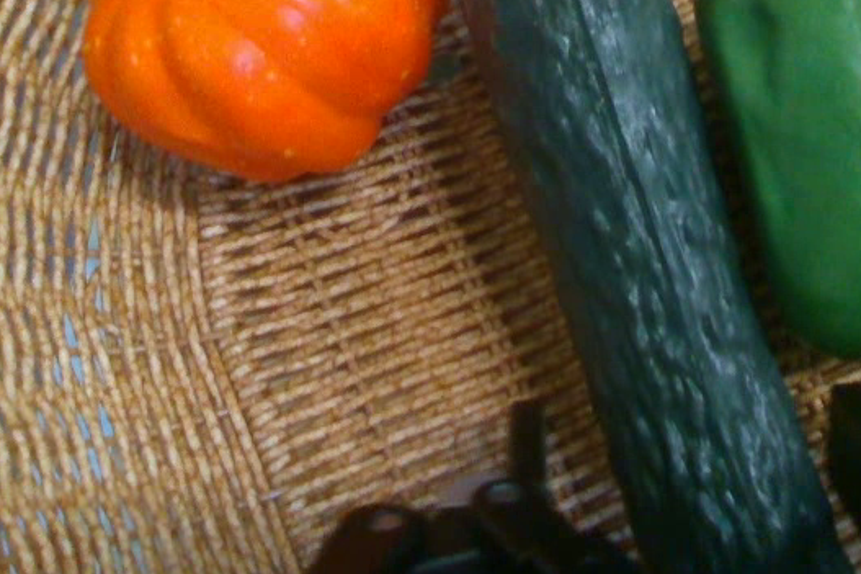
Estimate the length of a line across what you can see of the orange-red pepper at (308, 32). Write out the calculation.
Physical span ≈ 7.0 cm
Endpoints: (85, 32), (432, 32)
Span in the image = 432 - 85 = 347 px
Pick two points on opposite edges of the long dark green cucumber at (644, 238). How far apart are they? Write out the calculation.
Physical span ≈ 3.2 cm
Endpoints: (554, 267), (724, 213)
Span in the image = sqrt((724 - 554)^2 + (267 - 213)^2) = 178 px
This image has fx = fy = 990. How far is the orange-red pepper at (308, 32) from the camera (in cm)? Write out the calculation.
Distance = focal length * physical span / span in the image = 990 * 7.0 / 347 = 20.0 cm
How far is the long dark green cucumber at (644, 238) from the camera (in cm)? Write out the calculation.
Distance = focal length * physical span / span in the image = 990 * 3.2 / 178 = 17.8 cm
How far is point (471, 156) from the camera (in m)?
0.233
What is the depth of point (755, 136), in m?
0.175
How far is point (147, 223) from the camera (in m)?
0.238
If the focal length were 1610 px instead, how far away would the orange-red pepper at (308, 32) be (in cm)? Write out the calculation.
Distance = focal length * physical span / span in the image = 1610 * 7.0 / 347 = 32.5 cm
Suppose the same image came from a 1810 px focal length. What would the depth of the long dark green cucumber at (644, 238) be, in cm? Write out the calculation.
Distance = focal length * physical span / span in the image = 1810 * 3.2 / 178 = 32.5 cm
